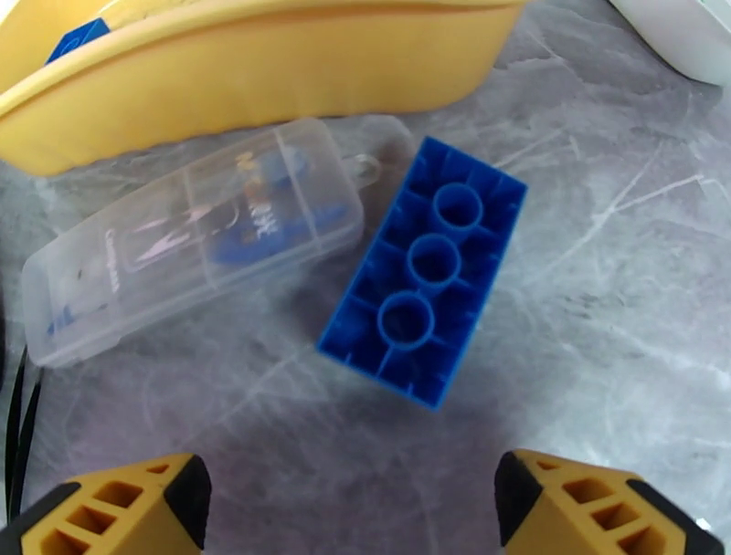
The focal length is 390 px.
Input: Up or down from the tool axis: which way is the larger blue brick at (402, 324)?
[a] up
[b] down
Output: a
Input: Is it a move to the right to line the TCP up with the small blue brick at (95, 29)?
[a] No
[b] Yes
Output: a
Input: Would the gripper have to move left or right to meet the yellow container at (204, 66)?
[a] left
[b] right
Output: a
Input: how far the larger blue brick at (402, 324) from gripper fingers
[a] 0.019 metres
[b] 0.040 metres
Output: b
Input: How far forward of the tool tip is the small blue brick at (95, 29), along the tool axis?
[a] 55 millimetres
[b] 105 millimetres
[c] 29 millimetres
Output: b
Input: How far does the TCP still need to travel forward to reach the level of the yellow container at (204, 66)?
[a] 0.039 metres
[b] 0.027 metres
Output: a
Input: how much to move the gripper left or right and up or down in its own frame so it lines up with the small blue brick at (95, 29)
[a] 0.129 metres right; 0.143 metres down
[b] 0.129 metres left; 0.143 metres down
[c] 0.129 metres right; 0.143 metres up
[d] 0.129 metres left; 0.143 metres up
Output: d
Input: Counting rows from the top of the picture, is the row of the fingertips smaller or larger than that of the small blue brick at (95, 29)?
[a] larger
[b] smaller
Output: a
